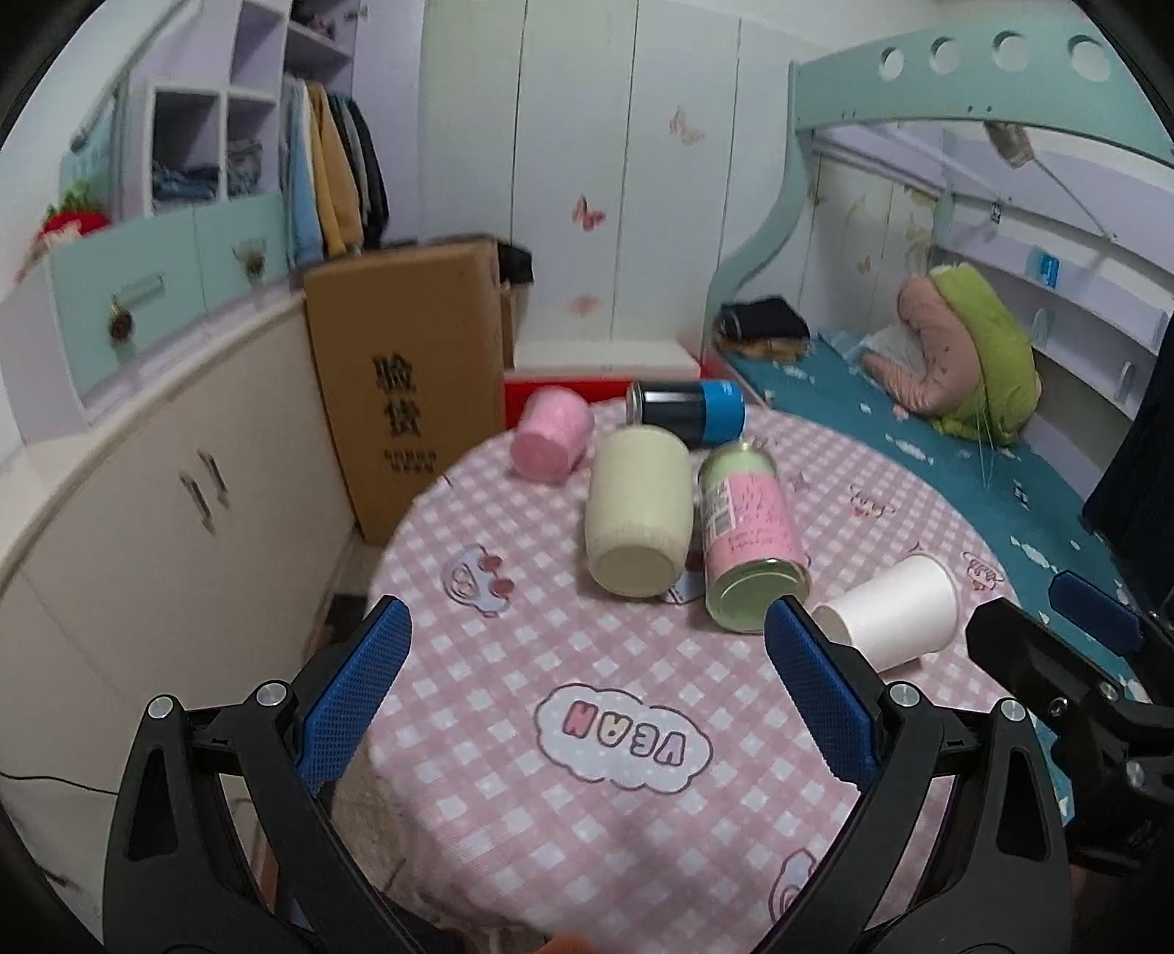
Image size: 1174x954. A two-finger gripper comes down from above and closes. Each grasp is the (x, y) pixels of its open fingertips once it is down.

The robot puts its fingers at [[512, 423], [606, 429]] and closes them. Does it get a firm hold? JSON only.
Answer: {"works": true}

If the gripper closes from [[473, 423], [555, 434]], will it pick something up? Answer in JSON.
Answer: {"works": false, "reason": "finger_hits_object"}

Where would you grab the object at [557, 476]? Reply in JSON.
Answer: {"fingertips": [[509, 429], [594, 447]]}

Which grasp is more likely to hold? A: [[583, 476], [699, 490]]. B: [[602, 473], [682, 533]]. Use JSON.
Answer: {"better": "A", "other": "too_narrow"}

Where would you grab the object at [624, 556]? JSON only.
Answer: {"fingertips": [[580, 495], [699, 506]]}

